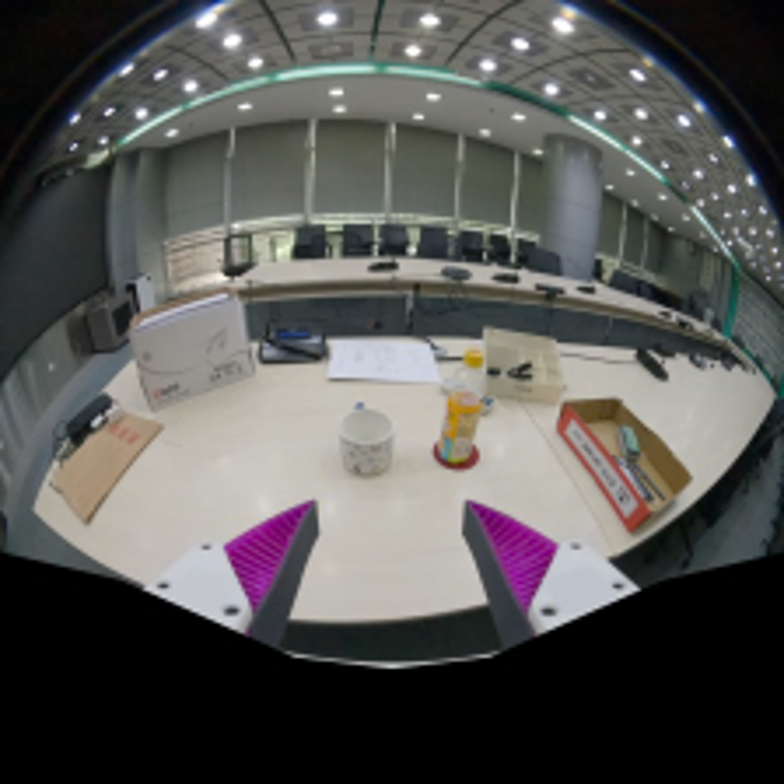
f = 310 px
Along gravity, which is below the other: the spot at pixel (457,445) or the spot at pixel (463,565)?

the spot at pixel (463,565)

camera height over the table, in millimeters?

404 mm

